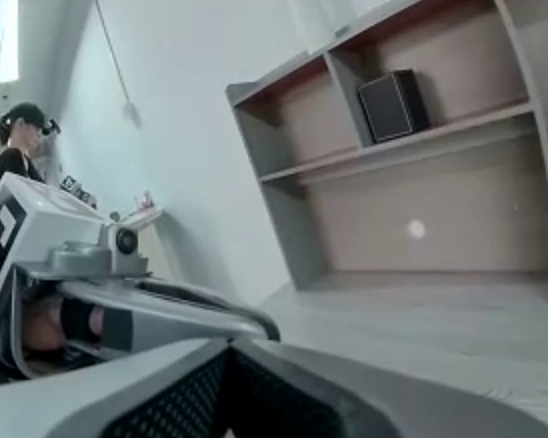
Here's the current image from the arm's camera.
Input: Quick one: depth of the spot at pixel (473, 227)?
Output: Around 51.7 cm
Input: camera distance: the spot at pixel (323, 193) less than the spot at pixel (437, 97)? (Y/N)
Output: N
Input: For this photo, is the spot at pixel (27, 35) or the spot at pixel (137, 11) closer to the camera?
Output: The spot at pixel (137, 11)
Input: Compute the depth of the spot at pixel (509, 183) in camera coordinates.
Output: Around 44.6 cm
